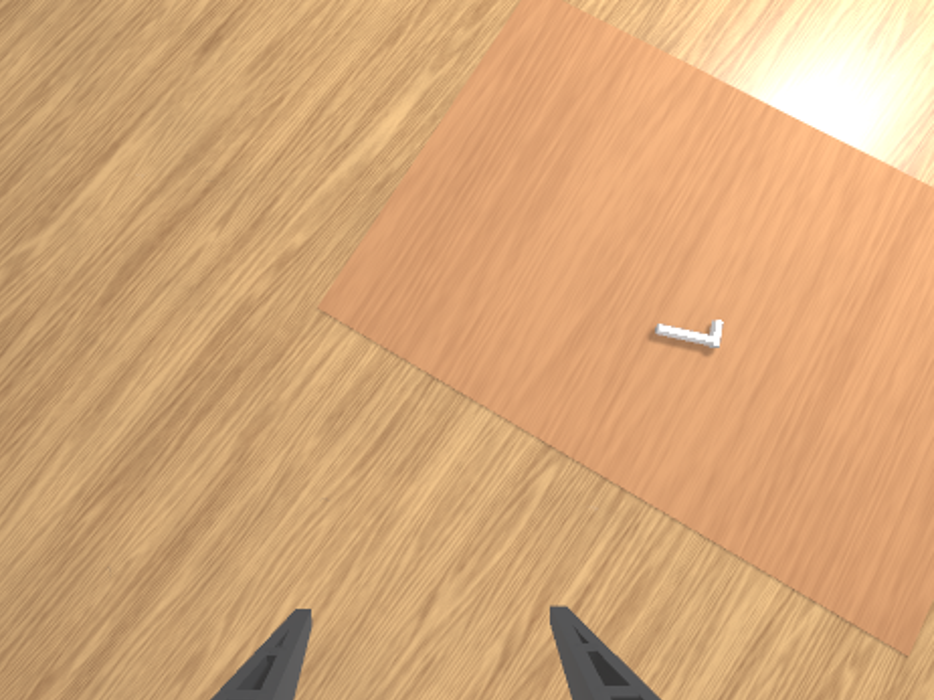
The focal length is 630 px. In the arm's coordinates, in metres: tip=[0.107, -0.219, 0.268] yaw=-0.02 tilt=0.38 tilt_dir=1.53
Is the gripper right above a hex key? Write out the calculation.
Hex key: pixel (694, 336)
Spot straight below the gripper: (426, 561)
Offset right in the picture ~ 0.169 m
Offset up in the picture ~ 0.133 m
Picture right, in the arm's axes = (cos(yaw), sin(yaw)) = (cos(-0.02), sin(-0.02)) = (1.000, -0.020)
Picture up, in the arm's axes = (-sin(yaw), cos(yaw)) = (0.020, 1.000)
Move = offset right * picture right + offset up * picture up = 0.169 * (1.000, -0.020) + 0.133 * (0.020, 1.000) = (0.172, 0.130) m
Goal = tip + move = (0.107, -0.219) + (0.172, 0.130) = (0.279, -0.089) m
Length of the move = sqrt(0.172**2 + 0.130**2) = 0.216 m
Lined up (within 0.02 m)? 0.216 >= 0.02, so no
